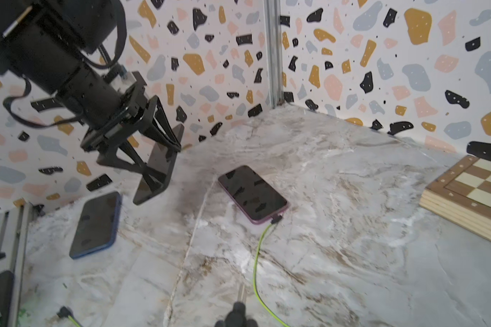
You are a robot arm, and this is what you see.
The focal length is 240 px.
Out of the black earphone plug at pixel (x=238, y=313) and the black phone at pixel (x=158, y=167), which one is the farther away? The black phone.
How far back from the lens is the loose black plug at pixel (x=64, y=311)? ~13 inches.
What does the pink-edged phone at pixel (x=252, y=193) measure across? ~3 inches.
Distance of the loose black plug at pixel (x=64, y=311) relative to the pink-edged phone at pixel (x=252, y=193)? ~12 inches.
